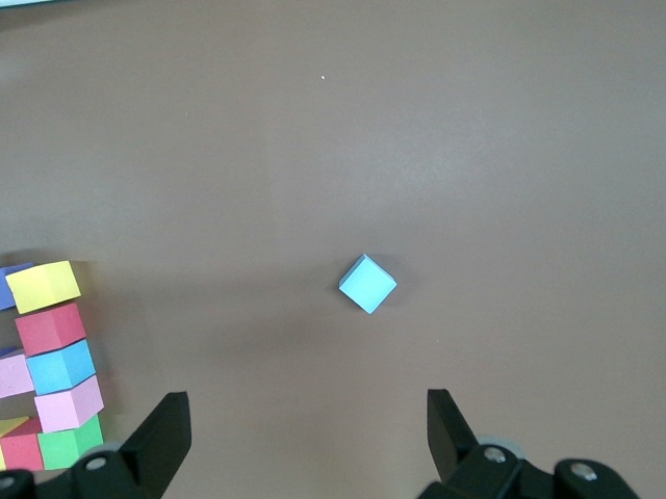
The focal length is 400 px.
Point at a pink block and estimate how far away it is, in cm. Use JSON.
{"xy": [68, 410], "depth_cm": 61.6}
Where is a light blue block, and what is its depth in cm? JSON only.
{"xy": [366, 283], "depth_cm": 58.3}
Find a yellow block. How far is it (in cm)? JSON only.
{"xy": [40, 286], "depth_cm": 59.6}
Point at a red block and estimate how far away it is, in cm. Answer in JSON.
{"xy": [19, 446], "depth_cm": 62.8}
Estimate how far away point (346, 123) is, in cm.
61.8
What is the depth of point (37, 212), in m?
0.654
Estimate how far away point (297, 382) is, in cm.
66.6
